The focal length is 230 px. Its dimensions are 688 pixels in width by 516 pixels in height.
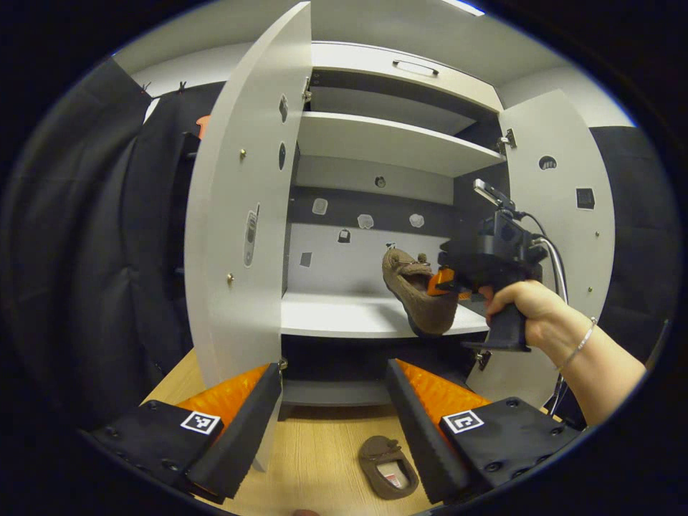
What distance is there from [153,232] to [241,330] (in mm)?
748

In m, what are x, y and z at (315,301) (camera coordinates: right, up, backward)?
(-0.066, -0.116, -0.526)

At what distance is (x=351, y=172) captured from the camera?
0.594 meters

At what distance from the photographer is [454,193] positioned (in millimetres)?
646

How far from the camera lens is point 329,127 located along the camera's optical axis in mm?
396

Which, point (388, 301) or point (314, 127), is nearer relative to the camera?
point (314, 127)

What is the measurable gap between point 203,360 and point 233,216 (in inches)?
4.22

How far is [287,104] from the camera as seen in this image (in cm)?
22.3

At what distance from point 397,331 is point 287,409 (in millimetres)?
352

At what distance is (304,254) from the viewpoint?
61.5 cm

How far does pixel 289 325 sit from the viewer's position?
37.2 centimetres

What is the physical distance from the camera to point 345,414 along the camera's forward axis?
1.537 ft

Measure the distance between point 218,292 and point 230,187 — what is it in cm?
7.4

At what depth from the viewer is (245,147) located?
134 mm

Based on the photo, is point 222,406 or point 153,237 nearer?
point 222,406

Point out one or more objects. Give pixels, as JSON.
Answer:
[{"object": "wooden floor", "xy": [319, 459]}]

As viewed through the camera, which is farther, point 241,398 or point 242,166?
point 242,166

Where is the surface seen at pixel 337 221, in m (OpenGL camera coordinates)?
(-0.016, 0.114, -0.612)
